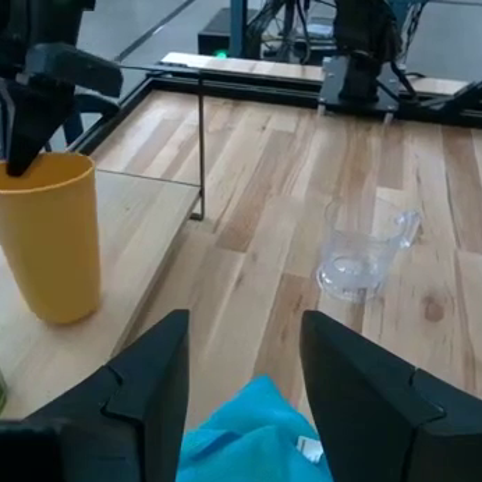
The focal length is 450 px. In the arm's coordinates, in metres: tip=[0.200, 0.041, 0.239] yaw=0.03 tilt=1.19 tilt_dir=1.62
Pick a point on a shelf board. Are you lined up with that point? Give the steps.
Shelf board: at (141, 197)
Spot straight below the gripper: below the image
Gap right in the image ≈ -0.101 m
Gap up in the image ≈ 0.362 m
Image right, in the arm's axes = (cos(yaw), sin(yaw)) = (cos(0.03), sin(0.03)) = (1.000, 0.030)
Image up, in the arm's axes = (-sin(yaw), cos(yaw)) = (-0.030, 1.000)
Move = gap right * image right + gap up * image up = -0.101 * (1.000, 0.030) + 0.362 * (-0.030, 1.000) = (-0.112, 0.359) m
New position = tip + move = (0.200, 0.041) + (-0.112, 0.359) = (0.088, 0.400) m
Distance to move = sqrt((-0.112)^2 + 0.359^2) = 0.376 m
Lined up (within 0.02 m)? 0.376 >= 0.02, so no
